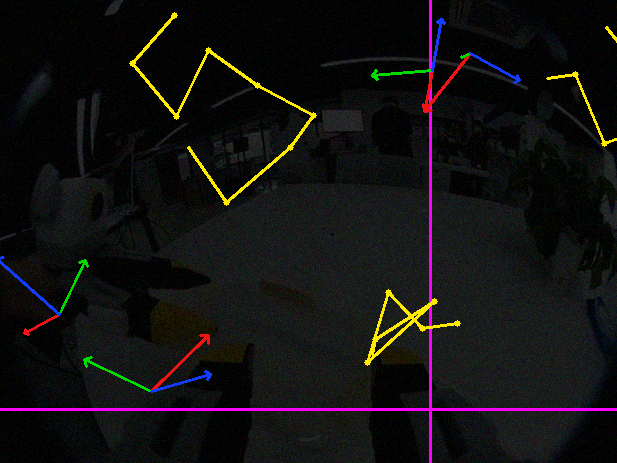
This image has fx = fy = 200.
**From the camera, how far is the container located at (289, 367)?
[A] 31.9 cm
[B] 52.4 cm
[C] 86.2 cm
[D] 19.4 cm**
D

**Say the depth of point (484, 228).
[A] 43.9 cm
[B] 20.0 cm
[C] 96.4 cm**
A

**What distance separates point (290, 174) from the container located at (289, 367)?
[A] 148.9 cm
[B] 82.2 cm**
A

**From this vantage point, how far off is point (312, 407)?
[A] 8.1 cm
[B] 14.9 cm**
B

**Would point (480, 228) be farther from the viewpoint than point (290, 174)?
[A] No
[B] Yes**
A

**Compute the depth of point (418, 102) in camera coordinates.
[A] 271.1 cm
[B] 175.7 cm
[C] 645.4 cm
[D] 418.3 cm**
A

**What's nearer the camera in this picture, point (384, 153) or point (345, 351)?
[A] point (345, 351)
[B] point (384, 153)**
A

